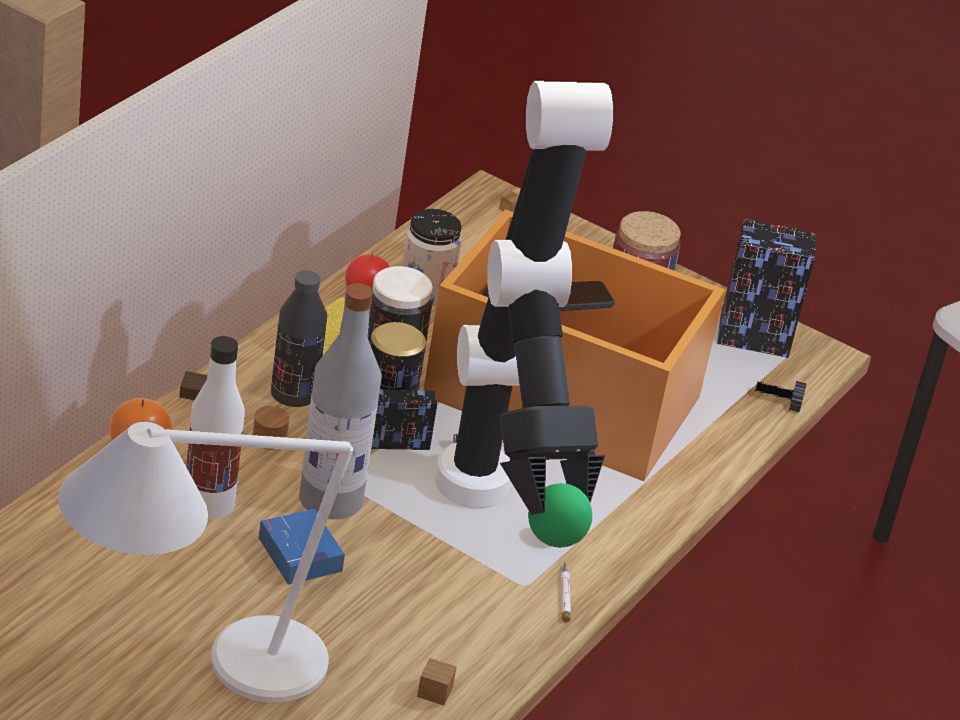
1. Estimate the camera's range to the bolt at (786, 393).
About 3.29 meters from the camera.
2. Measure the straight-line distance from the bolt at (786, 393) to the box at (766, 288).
0.14 meters or so.
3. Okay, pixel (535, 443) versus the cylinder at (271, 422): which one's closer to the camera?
Going with pixel (535, 443).
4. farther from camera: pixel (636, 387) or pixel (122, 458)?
My answer is pixel (636, 387).
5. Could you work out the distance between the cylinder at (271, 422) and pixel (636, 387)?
Roughly 0.44 meters in a straight line.
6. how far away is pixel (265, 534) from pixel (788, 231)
Roughly 0.84 meters.
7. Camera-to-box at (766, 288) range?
Roughly 3.34 meters from the viewpoint.
